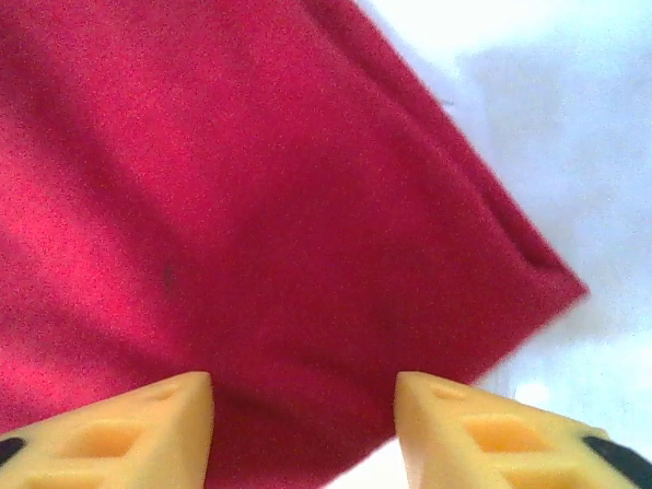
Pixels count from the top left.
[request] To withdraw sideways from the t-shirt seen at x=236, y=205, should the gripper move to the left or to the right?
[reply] Right.
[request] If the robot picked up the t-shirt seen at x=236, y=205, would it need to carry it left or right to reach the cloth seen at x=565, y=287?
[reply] Right.
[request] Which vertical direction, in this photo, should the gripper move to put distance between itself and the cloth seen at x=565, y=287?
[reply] Down.
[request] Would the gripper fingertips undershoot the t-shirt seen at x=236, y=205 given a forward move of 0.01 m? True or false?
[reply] True.
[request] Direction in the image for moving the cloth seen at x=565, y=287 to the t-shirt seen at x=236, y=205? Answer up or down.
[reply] Up.
